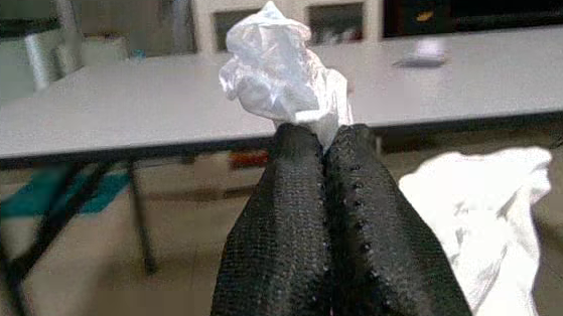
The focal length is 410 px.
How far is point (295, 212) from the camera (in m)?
0.063
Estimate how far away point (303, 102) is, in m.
0.096
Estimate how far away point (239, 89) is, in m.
0.104
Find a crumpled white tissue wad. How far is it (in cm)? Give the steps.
Location: (276, 70)
Endpoints: (227, 33), (352, 122)
Span in pixels = √((352 − 227)² + (122 − 33)²) = 153 px
Physical span ≈ 4.0 cm
Distance = focal length × physical span ÷ span in pixels = 410 × 4.0 ÷ 153 = 10.7 cm
